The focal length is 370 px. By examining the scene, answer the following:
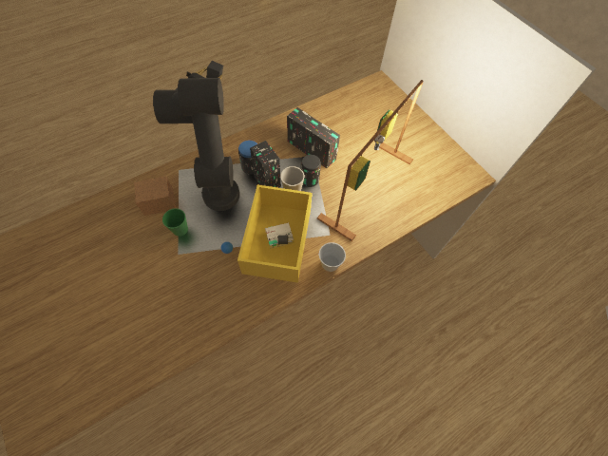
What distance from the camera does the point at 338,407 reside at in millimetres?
1827

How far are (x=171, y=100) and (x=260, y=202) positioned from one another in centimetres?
46.5

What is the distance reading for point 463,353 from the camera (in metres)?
1.964

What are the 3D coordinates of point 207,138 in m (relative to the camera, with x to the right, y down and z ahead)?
(-0.310, -0.289, 1.190)

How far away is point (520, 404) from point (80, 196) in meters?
2.784

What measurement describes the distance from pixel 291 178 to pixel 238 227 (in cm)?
27.7

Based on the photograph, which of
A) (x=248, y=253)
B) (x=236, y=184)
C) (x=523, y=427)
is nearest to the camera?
(x=248, y=253)

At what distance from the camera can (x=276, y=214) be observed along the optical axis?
1414mm

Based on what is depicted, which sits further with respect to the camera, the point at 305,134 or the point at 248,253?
the point at 305,134

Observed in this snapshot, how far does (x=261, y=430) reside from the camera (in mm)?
1770

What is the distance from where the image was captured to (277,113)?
2.742 metres

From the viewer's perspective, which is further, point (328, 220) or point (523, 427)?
point (523, 427)

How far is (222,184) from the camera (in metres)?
1.291

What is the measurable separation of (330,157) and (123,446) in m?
1.628

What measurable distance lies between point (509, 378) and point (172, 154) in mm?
2430

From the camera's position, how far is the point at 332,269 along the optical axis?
1275 mm

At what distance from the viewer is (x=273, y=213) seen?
4.643 feet

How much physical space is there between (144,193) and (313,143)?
659 mm

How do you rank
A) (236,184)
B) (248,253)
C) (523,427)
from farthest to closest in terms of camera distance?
1. (523,427)
2. (236,184)
3. (248,253)

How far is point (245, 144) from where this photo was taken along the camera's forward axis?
141.9cm

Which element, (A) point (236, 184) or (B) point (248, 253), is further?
(A) point (236, 184)

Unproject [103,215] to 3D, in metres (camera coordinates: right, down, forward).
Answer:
(-0.758, -0.048, 1.395)

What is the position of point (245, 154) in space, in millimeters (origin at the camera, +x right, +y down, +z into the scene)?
(-221, -278, 1397)
